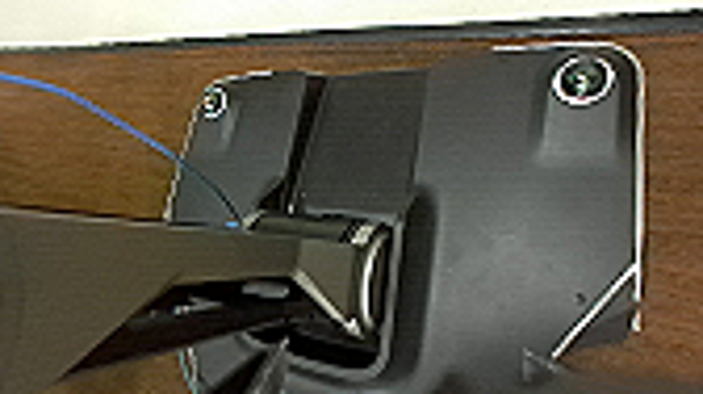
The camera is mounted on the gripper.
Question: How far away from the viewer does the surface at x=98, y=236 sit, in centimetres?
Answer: Roughly 17.5cm

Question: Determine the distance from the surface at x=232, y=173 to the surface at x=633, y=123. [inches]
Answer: Roughly 20.4in

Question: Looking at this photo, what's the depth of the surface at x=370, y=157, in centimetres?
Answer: Roughly 53.3cm

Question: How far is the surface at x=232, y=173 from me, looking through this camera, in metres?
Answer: Roughly 0.593m

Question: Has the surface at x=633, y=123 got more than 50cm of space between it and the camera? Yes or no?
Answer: No

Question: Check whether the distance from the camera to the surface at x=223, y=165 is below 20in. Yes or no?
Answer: No

